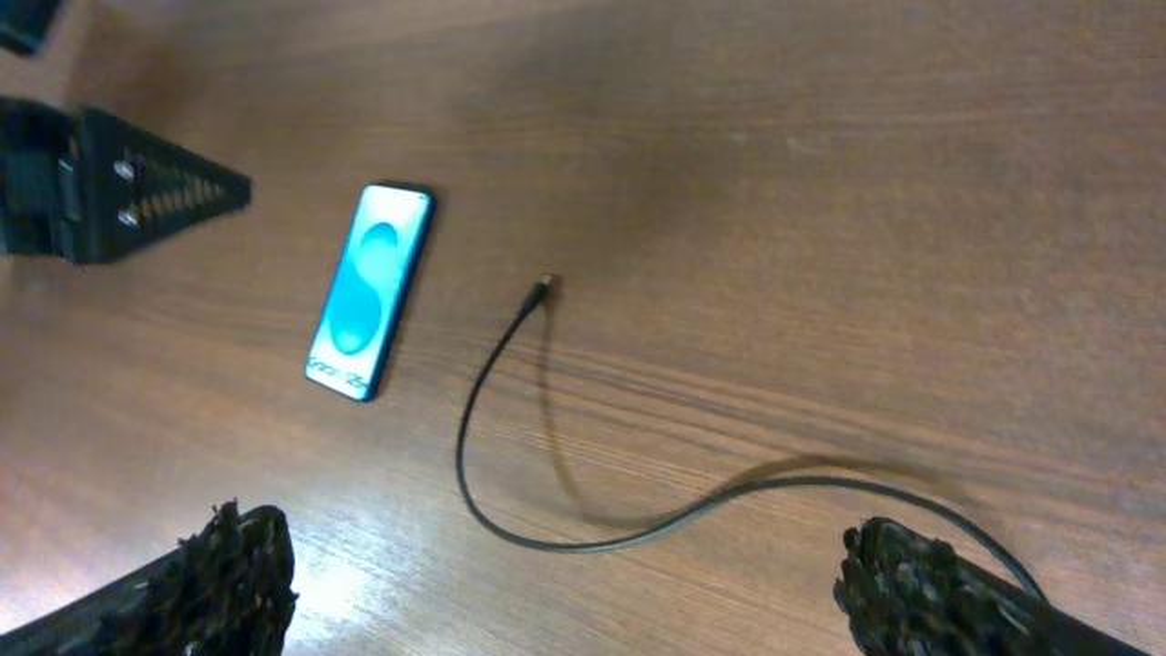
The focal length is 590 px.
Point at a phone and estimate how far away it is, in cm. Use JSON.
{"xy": [394, 210], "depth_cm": 44.4}
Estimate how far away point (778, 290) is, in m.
0.309
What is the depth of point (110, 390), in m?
0.600
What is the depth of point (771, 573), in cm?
28.3
